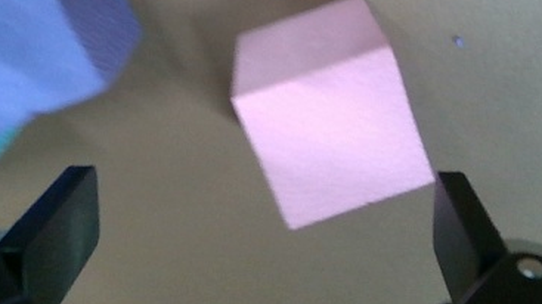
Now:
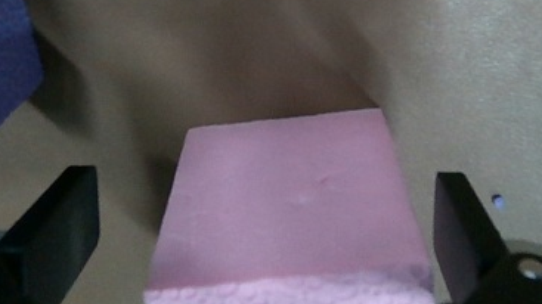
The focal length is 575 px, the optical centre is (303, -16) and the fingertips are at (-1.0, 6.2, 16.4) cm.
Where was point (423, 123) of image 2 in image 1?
out of view
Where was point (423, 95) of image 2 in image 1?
out of view
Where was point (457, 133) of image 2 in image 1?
[415, 0]
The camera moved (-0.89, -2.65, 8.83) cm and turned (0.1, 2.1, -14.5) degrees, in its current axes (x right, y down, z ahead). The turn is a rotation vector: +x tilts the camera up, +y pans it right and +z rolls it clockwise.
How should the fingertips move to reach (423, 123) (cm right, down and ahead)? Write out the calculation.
Same point in image 1: out of view, so can't triangulate
Estimated depth ≈ 17.5 cm
Right of the camera = (x − centre x) × depth / focal length = (423 − 303) × 17.5 / 575 = 3.7 cm
Down from the camera = (y − centre y) × depth / focal length = (123 − (-16)) × 17.5 / 575 = 4.2 cm
From the fingertips = (right, down, depth) − fingertips = (3.7, 4.2, 17.5) − (-1.0, 6.2, 16.4) = (4.7, -2.0, 1.1) cm
Would closing now pinch that exact spot? maybe
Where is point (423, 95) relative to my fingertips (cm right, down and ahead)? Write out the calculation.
Same point in image 1: out of view, so can't triangulate
Estimated depth ≈ 17.2 cm
Right of the camera = (x − centre x) × depth / focal length = (423 − 303) × 17.2 / 575 = 3.6 cm
Down from the camera = (y − centre y) × depth / focal length = (95 − (-16)) × 17.2 / 575 = 3.3 cm
From the fingertips = (right, down, depth) − fingertips = (3.6, 3.3, 17.2) − (-1.0, 6.2, 16.4) = (4.6, -2.9, 0.8) cm
Would closing now pinch that exact spot? no
